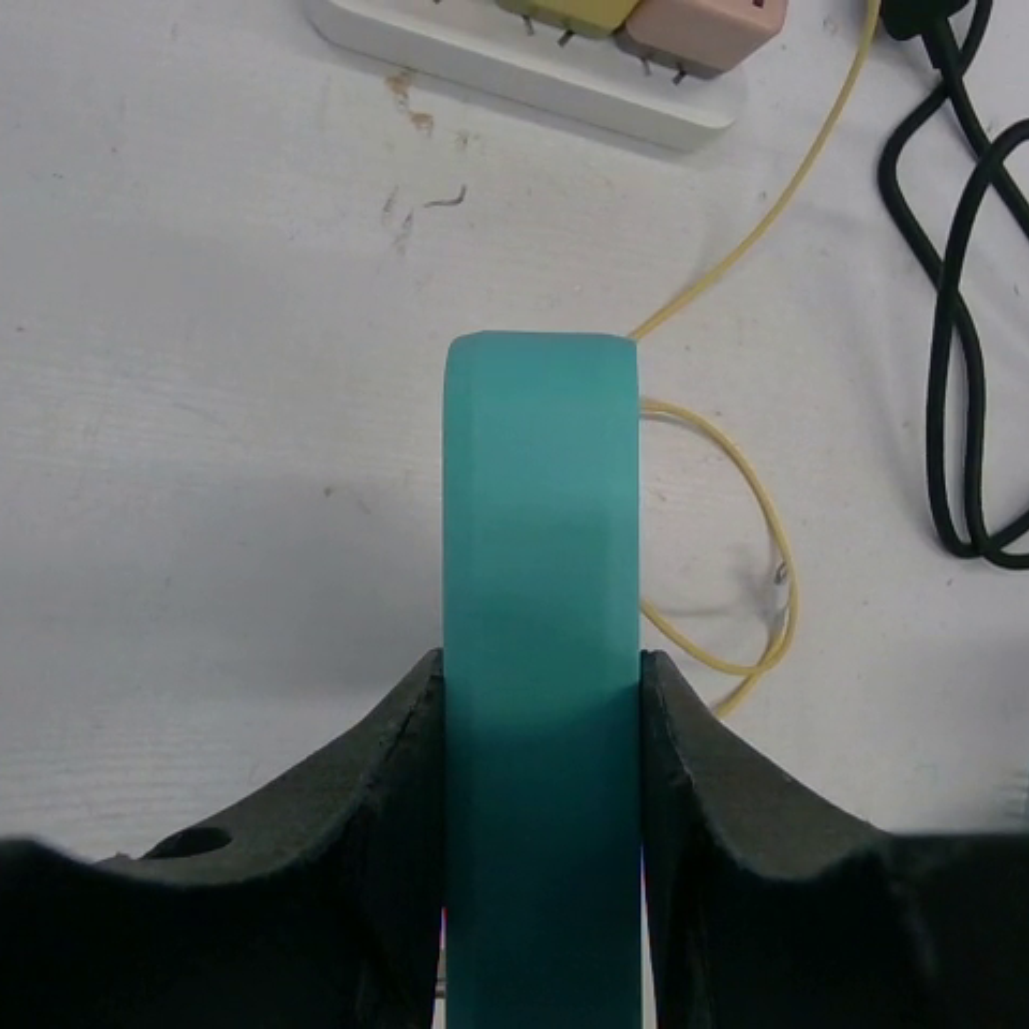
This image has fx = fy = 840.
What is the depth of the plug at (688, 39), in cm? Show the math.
Actual size ≈ 4.9 cm
Edge pixels: (620, 39), (770, 39)
Size in the image = 770 - 620 = 150 px
Depth = focal length · actual size / size in the image = 840 · 4.9 / 150 = 27.4 cm
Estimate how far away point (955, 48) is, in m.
0.345
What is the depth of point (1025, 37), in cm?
38.2
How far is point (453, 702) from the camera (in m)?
0.122
